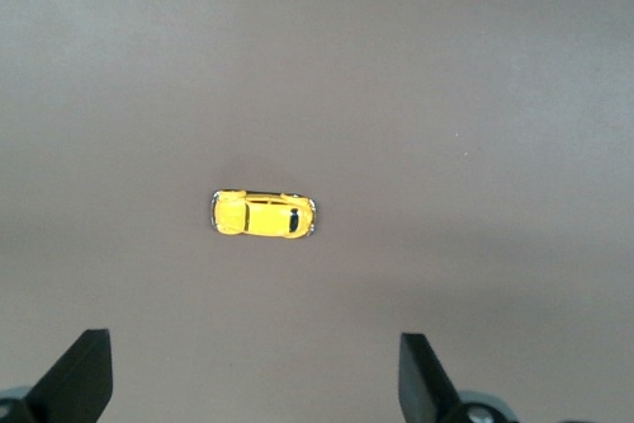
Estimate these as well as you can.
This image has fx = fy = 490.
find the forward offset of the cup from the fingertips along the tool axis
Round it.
I can't see the cup here.
